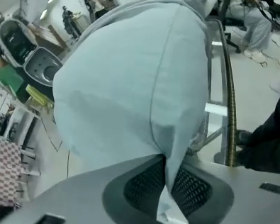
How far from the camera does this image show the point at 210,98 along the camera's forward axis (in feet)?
0.611

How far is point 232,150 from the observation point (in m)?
0.123

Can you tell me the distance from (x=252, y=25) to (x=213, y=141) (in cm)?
139.7

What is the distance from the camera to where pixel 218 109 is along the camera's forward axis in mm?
167

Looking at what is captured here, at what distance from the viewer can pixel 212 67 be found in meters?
0.219

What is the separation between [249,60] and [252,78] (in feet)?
0.981

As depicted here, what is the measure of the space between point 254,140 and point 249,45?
1.098 meters

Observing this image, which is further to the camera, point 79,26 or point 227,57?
point 79,26

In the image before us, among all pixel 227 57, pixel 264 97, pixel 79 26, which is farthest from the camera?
pixel 79 26

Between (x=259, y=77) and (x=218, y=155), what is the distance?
1.254 metres

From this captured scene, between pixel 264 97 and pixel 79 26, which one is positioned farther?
pixel 79 26

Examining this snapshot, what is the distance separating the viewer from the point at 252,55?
68.1 cm

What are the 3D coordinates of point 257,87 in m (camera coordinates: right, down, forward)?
(1.109, -0.215, 0.614)

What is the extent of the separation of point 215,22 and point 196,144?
52.5 centimetres

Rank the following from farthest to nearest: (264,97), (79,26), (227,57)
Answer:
(79,26) → (264,97) → (227,57)

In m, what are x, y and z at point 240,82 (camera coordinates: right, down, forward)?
(0.972, -0.278, 0.723)

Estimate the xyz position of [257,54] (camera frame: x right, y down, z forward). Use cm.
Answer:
(126.4, -62.8, 62.8)

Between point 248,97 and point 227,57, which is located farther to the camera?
point 248,97

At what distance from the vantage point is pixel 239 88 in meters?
0.712

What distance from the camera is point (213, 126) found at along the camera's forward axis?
160mm

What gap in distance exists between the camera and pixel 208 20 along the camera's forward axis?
0.320 m

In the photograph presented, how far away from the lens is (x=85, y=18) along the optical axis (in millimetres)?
3327

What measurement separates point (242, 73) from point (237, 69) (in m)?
0.082
